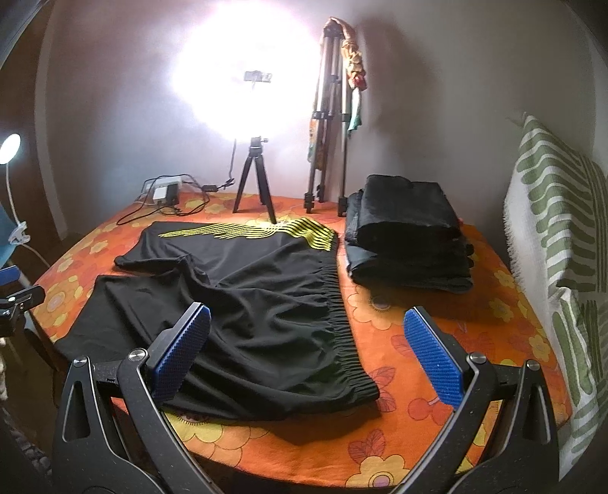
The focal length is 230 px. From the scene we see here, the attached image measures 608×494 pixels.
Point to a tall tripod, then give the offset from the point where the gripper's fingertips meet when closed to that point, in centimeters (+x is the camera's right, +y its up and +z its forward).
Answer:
(344,146), offset (8.8, 25.8, 38.4)

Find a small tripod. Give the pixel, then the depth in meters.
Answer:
(263, 180), 0.519 meters

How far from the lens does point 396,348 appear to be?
0.274m

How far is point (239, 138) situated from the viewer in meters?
0.608

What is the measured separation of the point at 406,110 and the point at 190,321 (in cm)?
64.1

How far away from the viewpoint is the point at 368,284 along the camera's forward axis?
1.254 feet

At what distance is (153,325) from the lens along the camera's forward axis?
0.880 feet

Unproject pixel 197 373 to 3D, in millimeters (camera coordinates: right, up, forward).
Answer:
(-123, -150, 214)

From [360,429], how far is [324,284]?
8.71 inches

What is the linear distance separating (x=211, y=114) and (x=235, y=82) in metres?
0.121

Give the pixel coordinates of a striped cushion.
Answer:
(562, 235)

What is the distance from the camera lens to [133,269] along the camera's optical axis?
1.192 ft

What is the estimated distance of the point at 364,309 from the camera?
335mm

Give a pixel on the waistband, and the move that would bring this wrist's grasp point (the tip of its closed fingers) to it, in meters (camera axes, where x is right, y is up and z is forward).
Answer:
(342, 326), offset (0.047, -0.077, 0.164)

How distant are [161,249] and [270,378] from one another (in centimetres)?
35.9

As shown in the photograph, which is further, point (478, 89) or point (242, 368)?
point (478, 89)

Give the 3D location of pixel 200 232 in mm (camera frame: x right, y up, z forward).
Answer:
(-242, 20, 500)

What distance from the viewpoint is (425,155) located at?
0.553 m

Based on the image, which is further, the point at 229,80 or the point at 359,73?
the point at 229,80

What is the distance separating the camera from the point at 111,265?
382mm

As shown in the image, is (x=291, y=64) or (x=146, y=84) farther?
(x=146, y=84)
